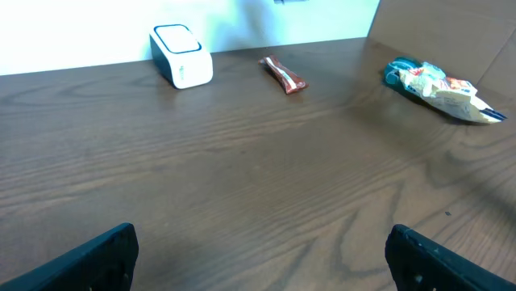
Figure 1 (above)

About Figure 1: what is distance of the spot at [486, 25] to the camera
28.5 inches.

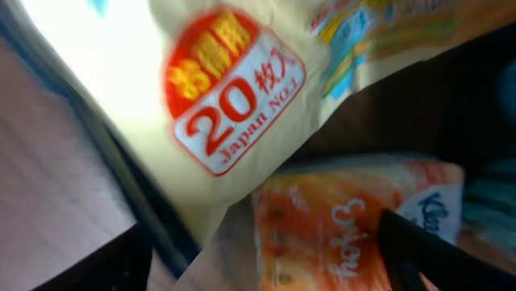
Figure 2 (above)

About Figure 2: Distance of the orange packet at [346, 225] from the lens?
3.4 inches.

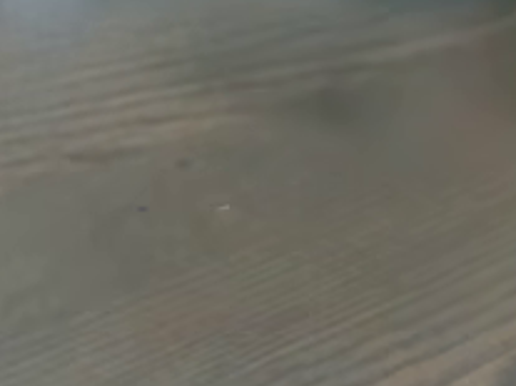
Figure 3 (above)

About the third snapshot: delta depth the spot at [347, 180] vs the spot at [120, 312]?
3.3 inches.

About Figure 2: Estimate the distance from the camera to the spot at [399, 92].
4.2 inches.

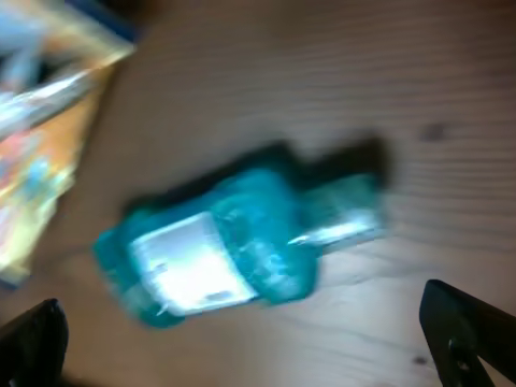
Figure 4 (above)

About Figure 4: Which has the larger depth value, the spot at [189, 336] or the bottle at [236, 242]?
The spot at [189, 336].

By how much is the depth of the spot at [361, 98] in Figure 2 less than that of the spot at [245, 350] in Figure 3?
8.5 inches.

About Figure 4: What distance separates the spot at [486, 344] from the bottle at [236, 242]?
4.3 inches.

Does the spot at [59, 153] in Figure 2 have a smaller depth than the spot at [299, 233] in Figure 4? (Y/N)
Y.

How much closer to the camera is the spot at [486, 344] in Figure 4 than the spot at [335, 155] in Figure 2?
1.5 inches.

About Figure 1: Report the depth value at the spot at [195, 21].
23.8 inches.

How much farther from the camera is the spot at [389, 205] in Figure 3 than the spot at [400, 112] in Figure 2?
11.5 inches.

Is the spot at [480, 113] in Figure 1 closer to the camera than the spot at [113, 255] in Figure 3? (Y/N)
N.

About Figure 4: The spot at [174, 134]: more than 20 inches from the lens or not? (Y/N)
N.

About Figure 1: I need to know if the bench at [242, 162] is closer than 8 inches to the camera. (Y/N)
N.

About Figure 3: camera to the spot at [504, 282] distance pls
14.8 inches.

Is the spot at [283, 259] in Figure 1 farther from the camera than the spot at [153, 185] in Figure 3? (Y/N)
N.

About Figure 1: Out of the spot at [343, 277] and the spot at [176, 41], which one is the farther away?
The spot at [176, 41].

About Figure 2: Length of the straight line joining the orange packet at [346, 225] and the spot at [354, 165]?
0.8 inches.

